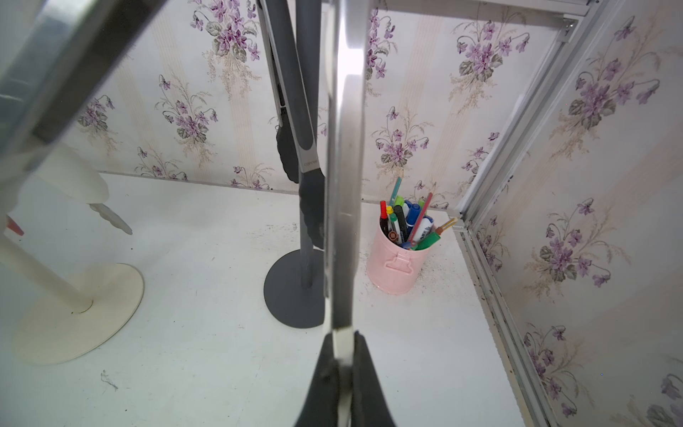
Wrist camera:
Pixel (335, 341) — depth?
87 mm
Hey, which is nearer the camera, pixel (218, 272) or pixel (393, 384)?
pixel (393, 384)
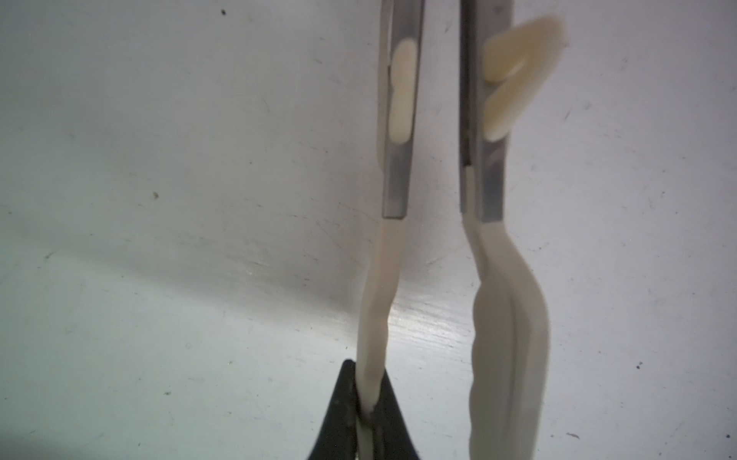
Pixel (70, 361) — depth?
118 mm
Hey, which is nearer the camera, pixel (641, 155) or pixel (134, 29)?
pixel (134, 29)
